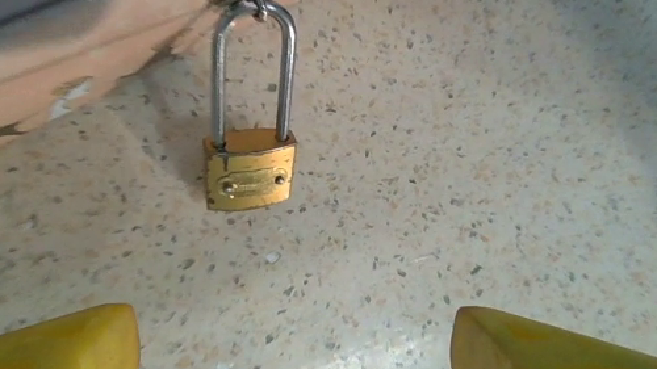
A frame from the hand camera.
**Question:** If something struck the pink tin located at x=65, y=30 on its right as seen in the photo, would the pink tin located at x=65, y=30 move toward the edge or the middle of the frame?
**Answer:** The edge

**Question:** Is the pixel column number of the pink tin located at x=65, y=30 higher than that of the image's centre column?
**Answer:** No

